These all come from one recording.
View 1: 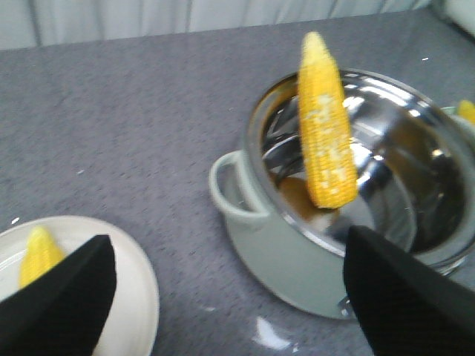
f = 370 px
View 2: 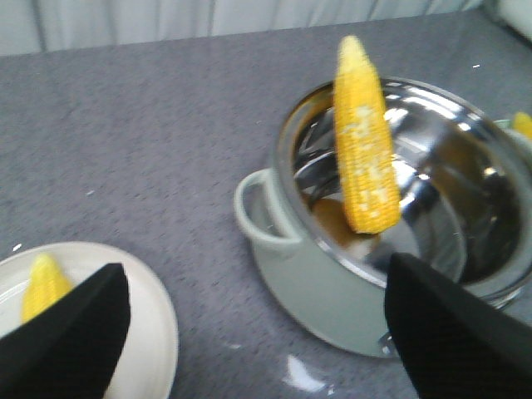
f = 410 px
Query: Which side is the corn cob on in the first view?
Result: right
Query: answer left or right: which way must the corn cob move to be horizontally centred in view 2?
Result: left
